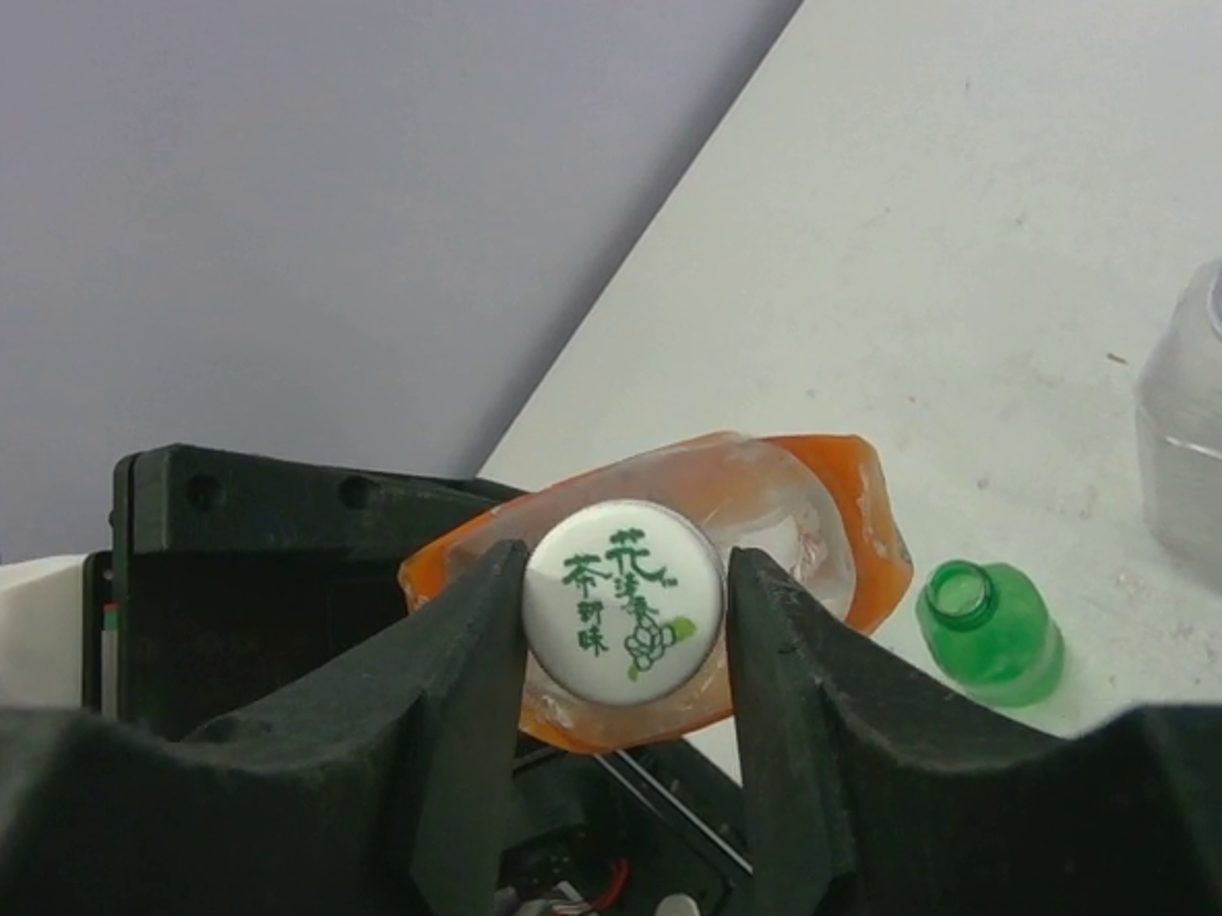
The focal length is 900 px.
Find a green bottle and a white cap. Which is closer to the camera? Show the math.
Green bottle: at (989, 629), depth ~ 39.1 cm
White cap: at (623, 577), depth ~ 13.2 cm
Comparison: 13.2 < 39.1
Closer: white cap
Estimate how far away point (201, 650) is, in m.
0.185
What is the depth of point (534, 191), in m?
0.691
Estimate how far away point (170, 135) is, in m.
0.499
